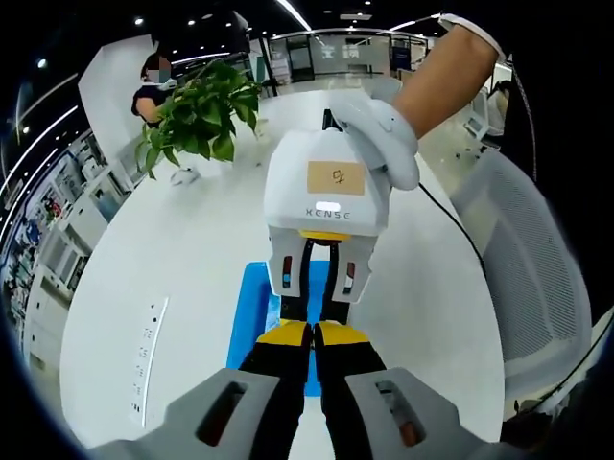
### Let me know how far beyond the spot at pixel (x=359, y=341) the spot at pixel (x=438, y=355) sits along the viewing direction. Measure in centimeters. No need to be exact.
11

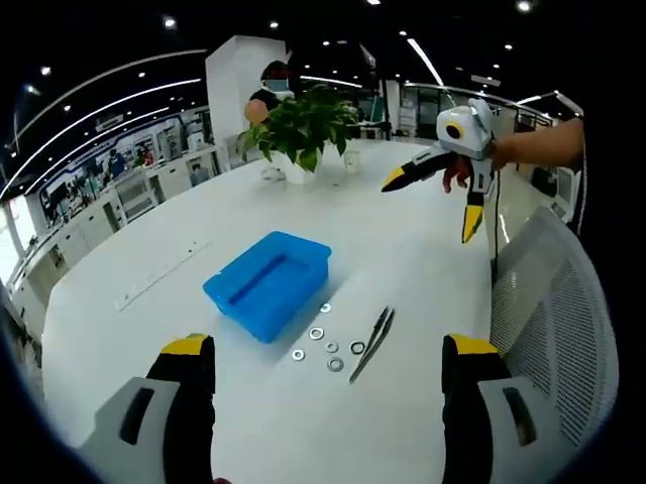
### Let me know how far beyond the spot at pixel (x=254, y=370) the spot at pixel (x=375, y=338) sits along the viewing direction. Measure in centimeters. No need to be exact.
3

